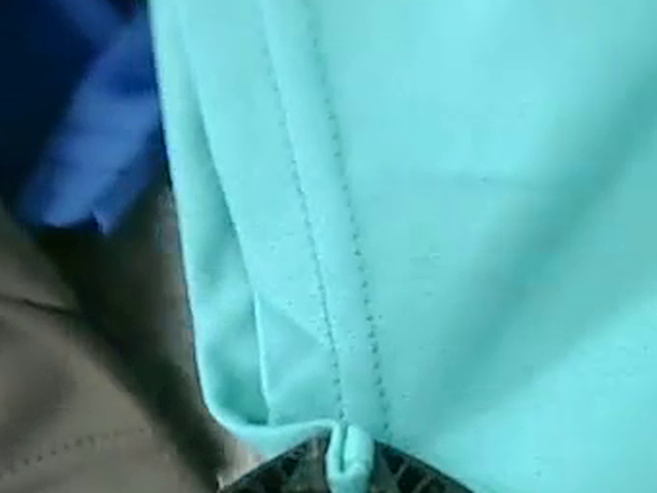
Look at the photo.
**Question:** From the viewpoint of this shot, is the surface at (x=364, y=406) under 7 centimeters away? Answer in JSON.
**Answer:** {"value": false}

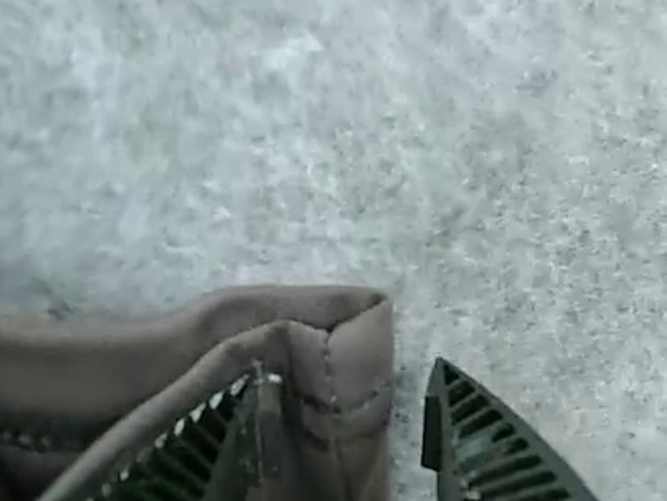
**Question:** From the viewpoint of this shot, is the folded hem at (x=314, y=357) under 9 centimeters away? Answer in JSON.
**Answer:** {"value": false}

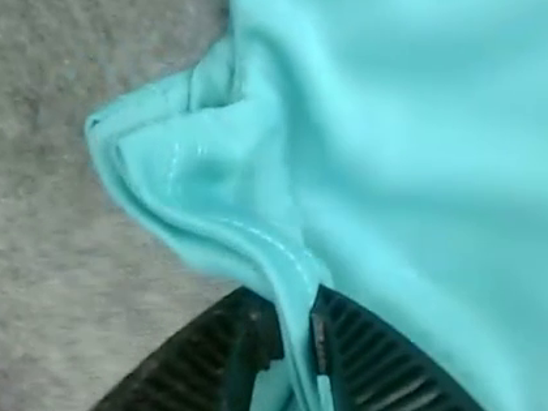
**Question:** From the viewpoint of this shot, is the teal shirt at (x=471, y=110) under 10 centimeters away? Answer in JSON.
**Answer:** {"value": false}

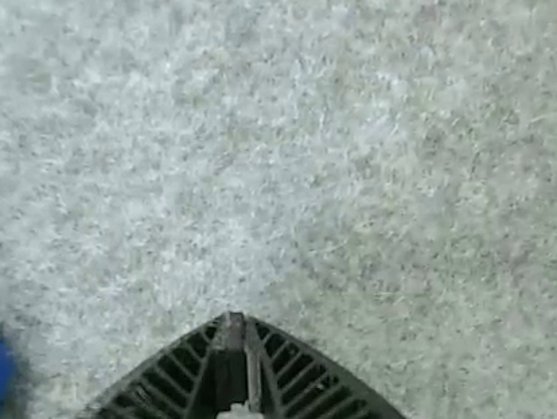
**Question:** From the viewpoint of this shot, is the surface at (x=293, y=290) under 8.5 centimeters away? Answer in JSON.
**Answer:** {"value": false}

